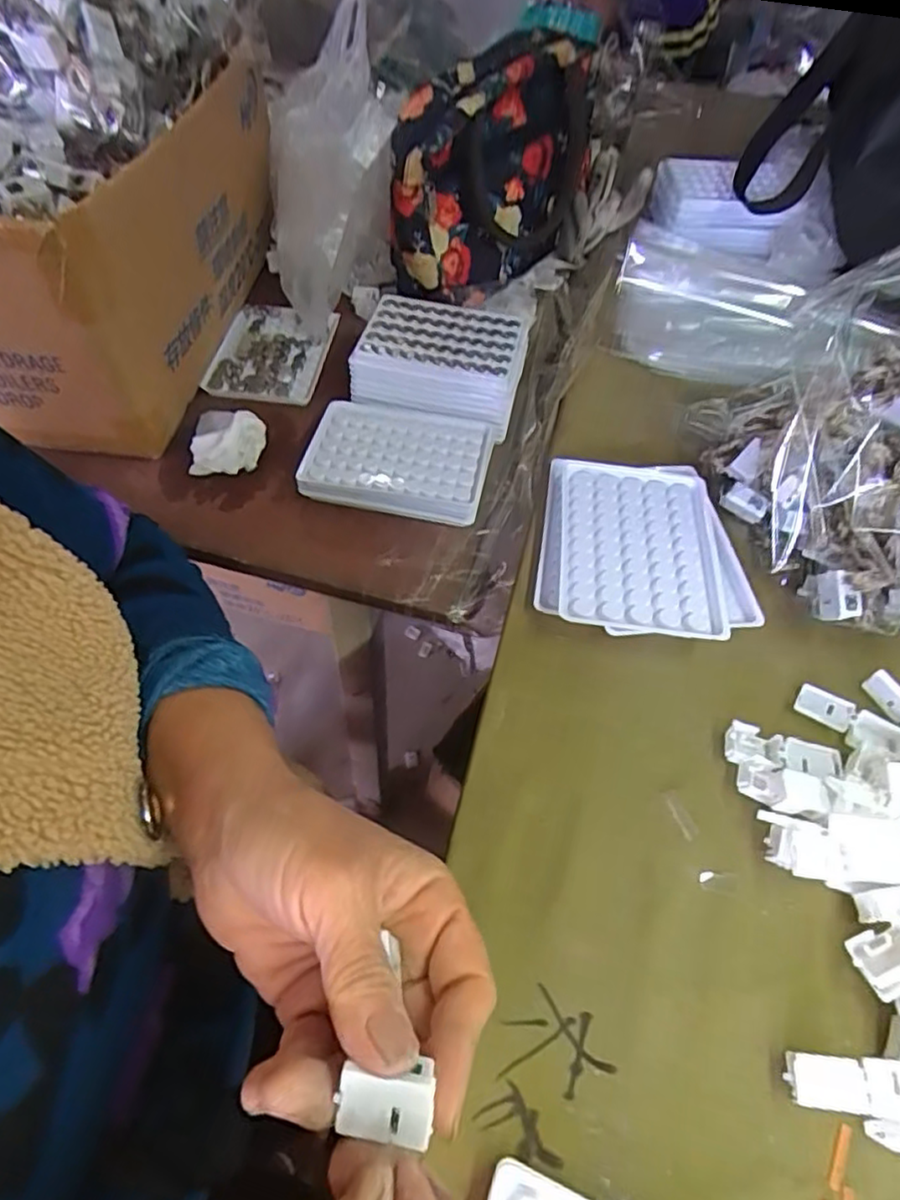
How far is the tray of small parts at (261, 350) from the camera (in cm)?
57.5
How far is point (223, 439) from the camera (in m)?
0.484
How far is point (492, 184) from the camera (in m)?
0.521
